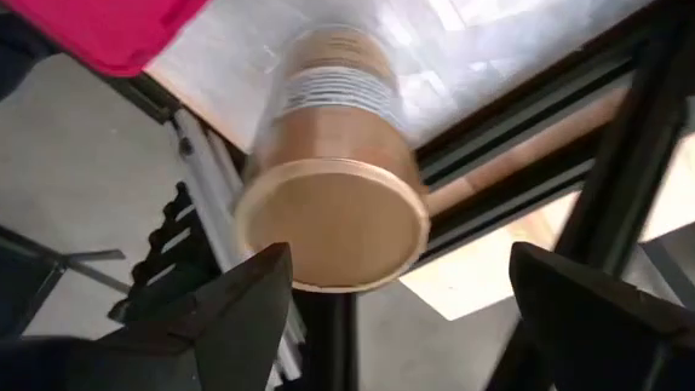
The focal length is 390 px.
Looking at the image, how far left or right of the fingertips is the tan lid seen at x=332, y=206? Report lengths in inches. Best guess: 0.8 inches to the left.
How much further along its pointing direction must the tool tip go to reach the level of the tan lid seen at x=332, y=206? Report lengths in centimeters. 1.3 centimeters.
